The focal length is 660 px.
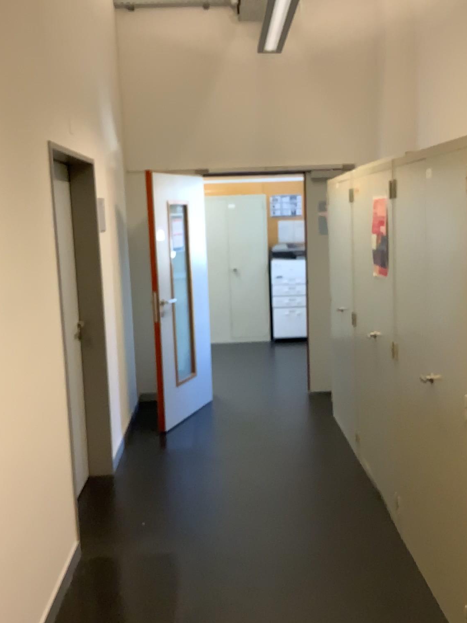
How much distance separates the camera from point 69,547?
10.4 feet

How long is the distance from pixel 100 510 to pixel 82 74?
2535 mm

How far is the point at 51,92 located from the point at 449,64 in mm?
2839

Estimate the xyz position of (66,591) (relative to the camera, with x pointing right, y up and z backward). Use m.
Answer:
(-0.75, -1.25, -3.03)

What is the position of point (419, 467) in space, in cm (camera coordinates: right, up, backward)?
(83, -70, -296)

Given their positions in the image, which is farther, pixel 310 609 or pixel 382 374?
pixel 382 374

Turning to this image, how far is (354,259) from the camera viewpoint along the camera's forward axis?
417cm

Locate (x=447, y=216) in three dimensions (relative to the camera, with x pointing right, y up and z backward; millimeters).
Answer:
(781, 347, -2393)

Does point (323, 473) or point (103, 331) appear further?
point (103, 331)

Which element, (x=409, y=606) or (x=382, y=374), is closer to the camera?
(x=409, y=606)

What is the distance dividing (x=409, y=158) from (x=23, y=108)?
162cm

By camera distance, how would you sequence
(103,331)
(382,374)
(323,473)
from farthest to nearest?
(103,331)
(323,473)
(382,374)

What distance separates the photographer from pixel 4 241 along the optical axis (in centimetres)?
235

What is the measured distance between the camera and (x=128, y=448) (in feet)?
16.0

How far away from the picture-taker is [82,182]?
415cm

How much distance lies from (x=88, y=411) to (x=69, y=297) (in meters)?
0.80

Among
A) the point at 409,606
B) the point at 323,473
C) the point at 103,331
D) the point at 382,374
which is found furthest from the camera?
the point at 103,331

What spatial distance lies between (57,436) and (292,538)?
1305 mm

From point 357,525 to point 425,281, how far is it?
147 centimetres

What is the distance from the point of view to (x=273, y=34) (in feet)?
12.7

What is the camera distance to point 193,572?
10.3 feet

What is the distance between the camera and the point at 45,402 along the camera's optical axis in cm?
279

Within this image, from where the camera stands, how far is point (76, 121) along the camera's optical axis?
3649 mm
